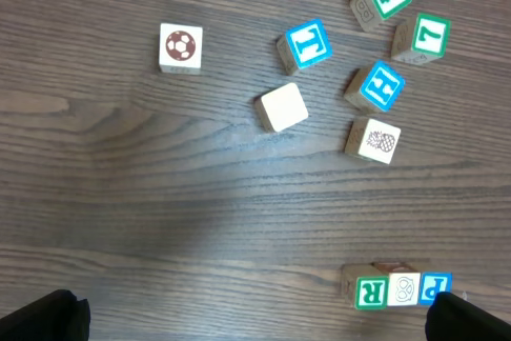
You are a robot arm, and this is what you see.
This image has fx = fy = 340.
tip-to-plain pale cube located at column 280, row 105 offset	right: 2.8 cm / up: 1.5 cm / forward: 19.5 cm
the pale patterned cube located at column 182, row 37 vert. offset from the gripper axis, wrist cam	up: 6.3 cm
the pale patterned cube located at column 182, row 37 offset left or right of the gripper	left: 4.5 cm
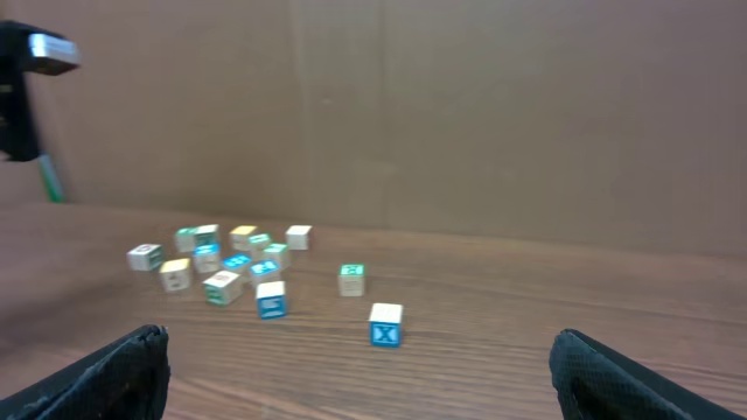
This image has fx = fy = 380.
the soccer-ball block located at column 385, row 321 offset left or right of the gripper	right: 1.4 cm
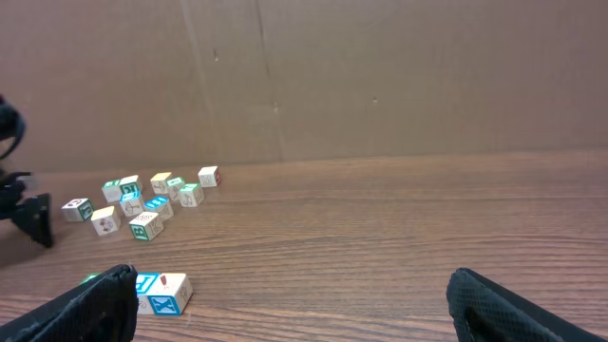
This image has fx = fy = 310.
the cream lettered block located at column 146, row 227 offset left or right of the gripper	left: 22.5 cm
